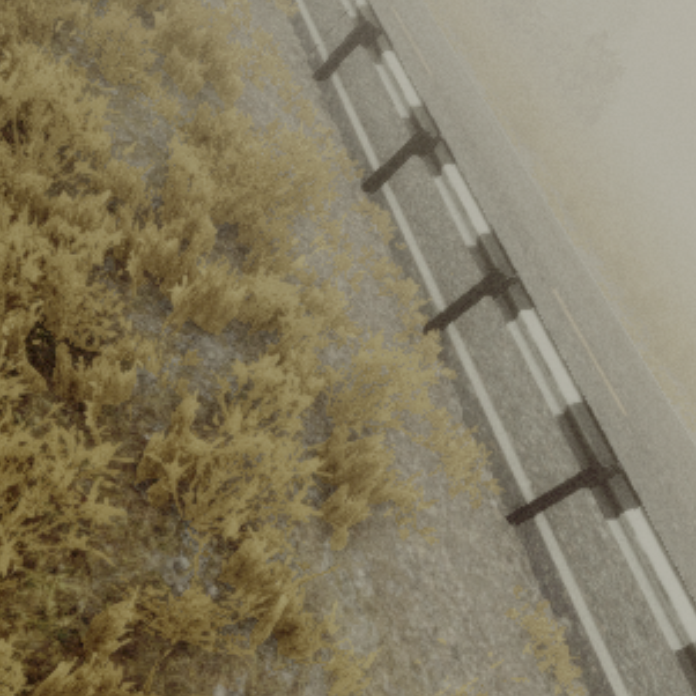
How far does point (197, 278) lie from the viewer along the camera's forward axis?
13.9ft

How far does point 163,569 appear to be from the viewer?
3.35 meters

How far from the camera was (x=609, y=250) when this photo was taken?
1814 cm

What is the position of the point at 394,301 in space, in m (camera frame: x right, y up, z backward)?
(0.45, 0.40, -6.99)

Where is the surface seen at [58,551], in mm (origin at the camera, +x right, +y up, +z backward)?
(-1235, -885, -3147)

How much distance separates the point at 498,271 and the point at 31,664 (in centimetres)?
496

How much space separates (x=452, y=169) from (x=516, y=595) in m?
4.39

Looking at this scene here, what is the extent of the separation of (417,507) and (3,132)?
348cm

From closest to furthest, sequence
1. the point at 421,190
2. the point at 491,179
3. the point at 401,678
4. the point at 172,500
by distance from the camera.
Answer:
the point at 172,500 → the point at 401,678 → the point at 421,190 → the point at 491,179

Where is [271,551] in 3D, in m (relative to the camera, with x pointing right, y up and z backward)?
(-0.35, -0.97, -3.41)

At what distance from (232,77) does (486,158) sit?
707 centimetres

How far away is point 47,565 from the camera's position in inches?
121

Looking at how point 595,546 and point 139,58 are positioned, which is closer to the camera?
point 139,58

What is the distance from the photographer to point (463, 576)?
16.3ft

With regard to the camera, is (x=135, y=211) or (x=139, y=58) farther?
(x=139, y=58)

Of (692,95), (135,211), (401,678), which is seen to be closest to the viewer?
(401,678)

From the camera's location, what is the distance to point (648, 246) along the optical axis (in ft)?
82.9

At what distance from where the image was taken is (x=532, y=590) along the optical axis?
5504 millimetres

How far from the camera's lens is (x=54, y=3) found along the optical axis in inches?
210

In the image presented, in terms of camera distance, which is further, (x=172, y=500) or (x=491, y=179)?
(x=491, y=179)

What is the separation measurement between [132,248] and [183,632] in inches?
91.7

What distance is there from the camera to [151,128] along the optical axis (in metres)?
5.70
